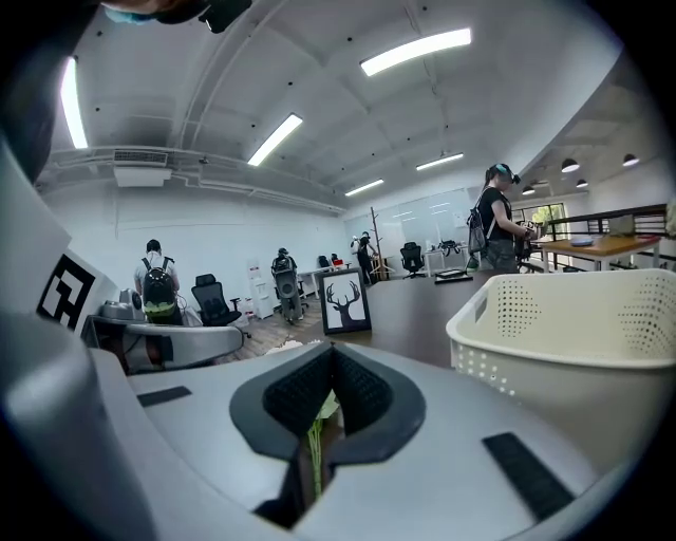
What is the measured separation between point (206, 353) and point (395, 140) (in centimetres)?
489.9

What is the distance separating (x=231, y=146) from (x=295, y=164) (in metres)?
1.745

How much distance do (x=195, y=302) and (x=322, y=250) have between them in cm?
376.3

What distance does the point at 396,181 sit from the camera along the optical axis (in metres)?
4.697

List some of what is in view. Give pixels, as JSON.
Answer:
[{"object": "stem", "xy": [314, 453]}]

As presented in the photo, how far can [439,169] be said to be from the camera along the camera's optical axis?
12.570 feet

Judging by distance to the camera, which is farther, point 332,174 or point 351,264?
point 351,264

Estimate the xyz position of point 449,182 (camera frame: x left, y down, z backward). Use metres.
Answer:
(-3.359, -2.447, -3.760)

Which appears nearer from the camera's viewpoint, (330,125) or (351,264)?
(330,125)

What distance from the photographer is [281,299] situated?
2765 mm

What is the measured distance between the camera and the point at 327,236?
5.511 meters

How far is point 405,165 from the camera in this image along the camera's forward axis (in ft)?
14.534

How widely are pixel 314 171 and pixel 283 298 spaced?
3.824 meters

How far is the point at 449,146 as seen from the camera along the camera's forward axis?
10.695ft

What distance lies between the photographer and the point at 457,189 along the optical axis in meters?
3.649

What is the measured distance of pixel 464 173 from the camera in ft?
11.268

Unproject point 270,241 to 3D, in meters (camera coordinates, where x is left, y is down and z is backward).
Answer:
(1.602, -0.623, -3.859)

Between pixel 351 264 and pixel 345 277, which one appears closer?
pixel 345 277
